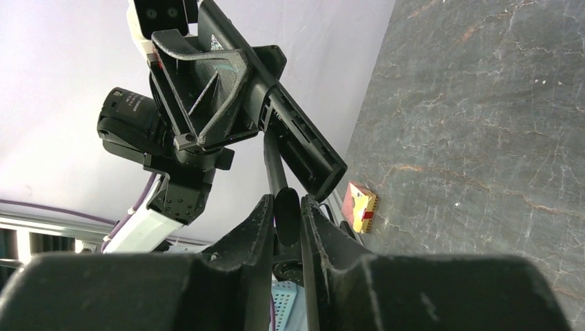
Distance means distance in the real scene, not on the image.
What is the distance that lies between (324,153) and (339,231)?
0.062 m

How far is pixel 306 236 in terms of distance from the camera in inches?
3.67

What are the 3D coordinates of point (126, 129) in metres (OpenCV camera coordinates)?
(-0.157, -0.036, 0.284)

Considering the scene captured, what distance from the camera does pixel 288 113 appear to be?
161mm

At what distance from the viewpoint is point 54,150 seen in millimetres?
706

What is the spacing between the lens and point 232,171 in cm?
75.8

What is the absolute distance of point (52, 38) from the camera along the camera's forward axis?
0.616m

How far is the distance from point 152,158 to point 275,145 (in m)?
0.190

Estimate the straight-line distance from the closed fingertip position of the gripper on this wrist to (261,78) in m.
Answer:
0.072

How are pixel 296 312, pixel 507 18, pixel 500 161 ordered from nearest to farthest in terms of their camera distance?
pixel 500 161 < pixel 507 18 < pixel 296 312

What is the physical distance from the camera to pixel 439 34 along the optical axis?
403 millimetres

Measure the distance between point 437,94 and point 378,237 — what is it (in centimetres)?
22.3

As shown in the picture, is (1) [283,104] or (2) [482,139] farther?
(2) [482,139]

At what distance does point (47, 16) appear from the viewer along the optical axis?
600 millimetres

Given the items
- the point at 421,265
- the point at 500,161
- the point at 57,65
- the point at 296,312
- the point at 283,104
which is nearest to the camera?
the point at 421,265

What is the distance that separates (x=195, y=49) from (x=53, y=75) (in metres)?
0.618

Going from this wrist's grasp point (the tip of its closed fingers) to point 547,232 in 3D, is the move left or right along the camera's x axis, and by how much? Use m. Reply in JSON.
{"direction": "right", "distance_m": 0.189}

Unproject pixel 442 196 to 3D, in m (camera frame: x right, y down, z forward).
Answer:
(0.170, 0.033, 0.333)

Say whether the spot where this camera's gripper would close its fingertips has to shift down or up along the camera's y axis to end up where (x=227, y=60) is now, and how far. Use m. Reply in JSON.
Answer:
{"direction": "up", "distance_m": 0.081}

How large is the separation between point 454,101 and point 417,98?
0.270 ft

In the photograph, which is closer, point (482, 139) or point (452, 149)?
point (482, 139)

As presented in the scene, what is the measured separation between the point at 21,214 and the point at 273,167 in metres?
0.913

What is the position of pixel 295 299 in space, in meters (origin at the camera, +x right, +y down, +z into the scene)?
(0.013, 0.369, 0.824)

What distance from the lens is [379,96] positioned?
0.558m

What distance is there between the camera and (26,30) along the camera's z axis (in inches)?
23.83

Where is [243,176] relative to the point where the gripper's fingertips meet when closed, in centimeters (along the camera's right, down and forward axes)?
(-12.0, 0.8, 61.8)

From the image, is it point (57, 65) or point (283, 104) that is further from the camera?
point (57, 65)
